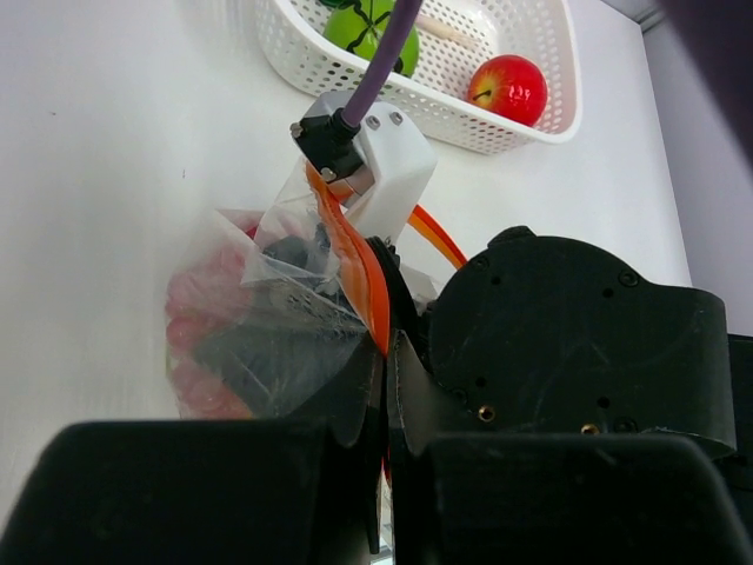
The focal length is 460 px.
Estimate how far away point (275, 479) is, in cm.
3.2
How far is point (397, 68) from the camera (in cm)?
37.4
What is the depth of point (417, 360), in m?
0.115
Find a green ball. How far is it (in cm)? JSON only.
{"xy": [357, 26], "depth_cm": 35.6}
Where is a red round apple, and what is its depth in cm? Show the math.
Location: (508, 87)
Edge pixels: (477, 72), (546, 100)
Apparent span = sqrt((546 - 477)^2 + (100 - 72)^2) = 74 px
True span: about 7.6 cm
Distance = focal length * true span / apparent span = 460 * 7.6 / 74 = 47.2 cm
